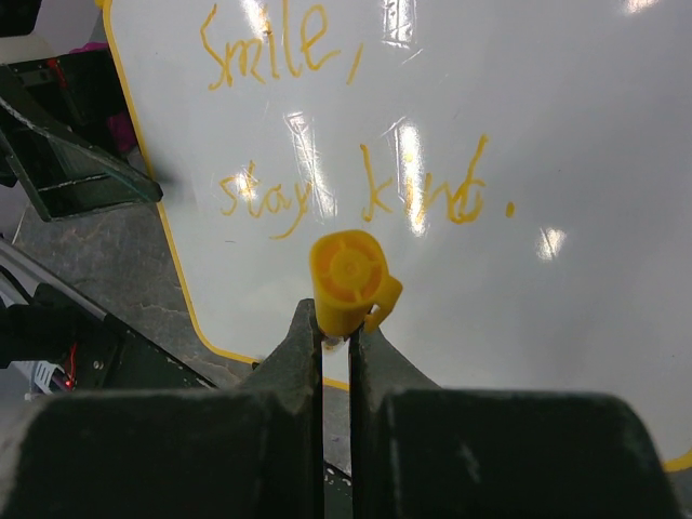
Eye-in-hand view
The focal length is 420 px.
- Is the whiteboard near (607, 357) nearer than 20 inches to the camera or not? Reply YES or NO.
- YES
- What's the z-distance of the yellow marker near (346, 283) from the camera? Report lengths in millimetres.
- approx. 78 millimetres
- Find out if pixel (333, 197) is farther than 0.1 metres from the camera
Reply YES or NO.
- YES
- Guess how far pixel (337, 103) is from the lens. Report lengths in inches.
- approx. 8.5 inches
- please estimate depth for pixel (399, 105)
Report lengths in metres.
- approx. 0.201 metres
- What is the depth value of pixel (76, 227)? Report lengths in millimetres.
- approx. 557 millimetres
